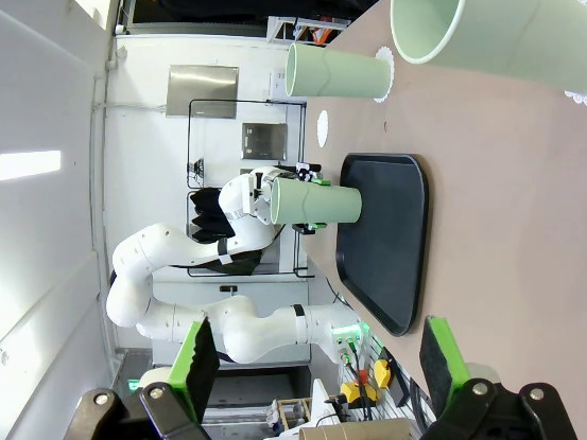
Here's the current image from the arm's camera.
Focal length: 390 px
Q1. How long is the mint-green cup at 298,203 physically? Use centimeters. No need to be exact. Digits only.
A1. 17

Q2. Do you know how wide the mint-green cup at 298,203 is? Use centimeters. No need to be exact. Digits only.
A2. 7

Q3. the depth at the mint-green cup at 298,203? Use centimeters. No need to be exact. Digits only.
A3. 68

